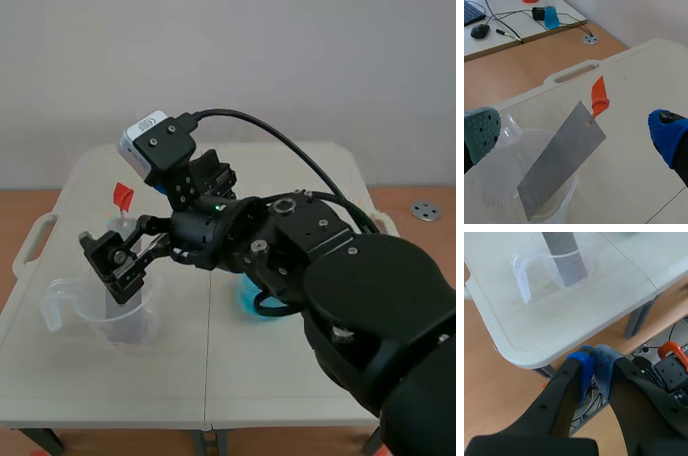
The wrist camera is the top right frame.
Depth estimate for the metal plate at <561, 161>, please. In meters, please. Roughly 0.177 metres.
Is the camera more than 0.2 metres away from point <621, 54>? Reply YES or NO. YES
Of point <573, 150> and point <644, 24>, which one is farther from the camera? point <644, 24>
